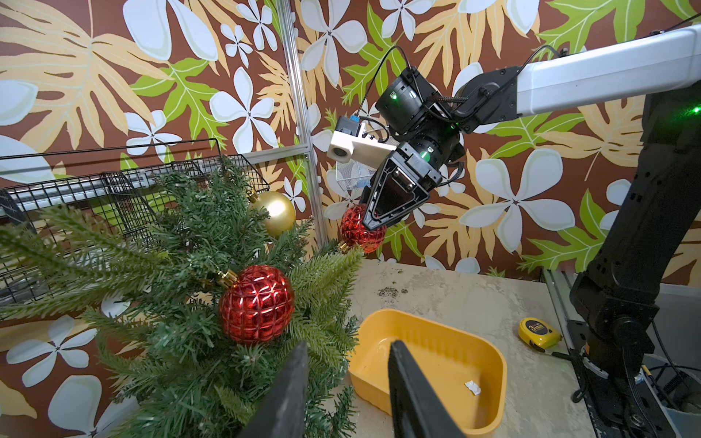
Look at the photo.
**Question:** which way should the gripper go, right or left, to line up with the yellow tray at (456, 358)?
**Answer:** right

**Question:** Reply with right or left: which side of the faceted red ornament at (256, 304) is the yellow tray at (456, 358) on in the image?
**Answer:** right

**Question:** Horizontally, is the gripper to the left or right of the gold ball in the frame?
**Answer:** right

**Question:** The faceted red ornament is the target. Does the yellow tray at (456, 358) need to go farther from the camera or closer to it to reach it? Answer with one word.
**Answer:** closer

